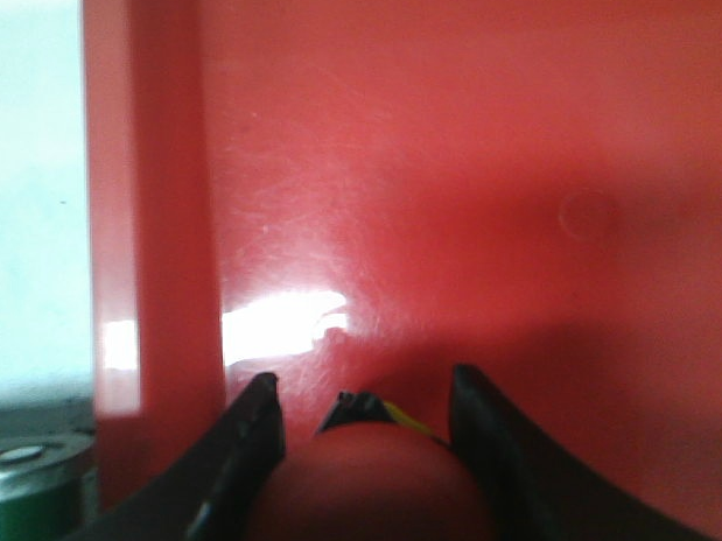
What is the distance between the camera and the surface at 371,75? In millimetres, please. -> 176 millimetres.
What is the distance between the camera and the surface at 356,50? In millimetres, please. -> 177 millimetres.
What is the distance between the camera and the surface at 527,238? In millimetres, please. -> 171 millimetres.
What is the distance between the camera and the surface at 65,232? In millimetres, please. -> 181 millimetres.
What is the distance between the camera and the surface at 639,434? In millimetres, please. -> 166 millimetres.
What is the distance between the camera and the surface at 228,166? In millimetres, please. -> 178 millimetres.
